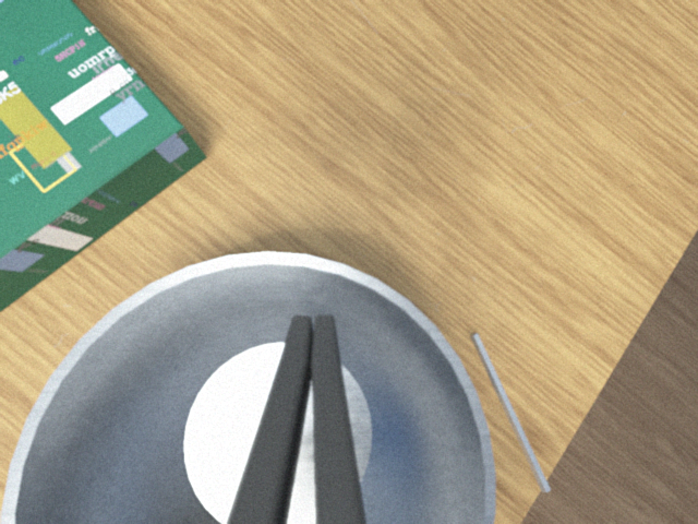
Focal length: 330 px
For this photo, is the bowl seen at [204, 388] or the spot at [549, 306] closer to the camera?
Pretty sure it's the bowl seen at [204, 388].
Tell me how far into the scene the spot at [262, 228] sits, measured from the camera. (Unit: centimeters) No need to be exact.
Around 13 cm.
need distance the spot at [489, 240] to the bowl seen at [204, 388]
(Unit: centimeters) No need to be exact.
It's about 13 cm.
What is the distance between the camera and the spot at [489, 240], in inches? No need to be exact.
6 in from the camera.
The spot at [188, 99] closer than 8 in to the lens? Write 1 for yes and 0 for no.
1
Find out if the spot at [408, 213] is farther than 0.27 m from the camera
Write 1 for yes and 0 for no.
0
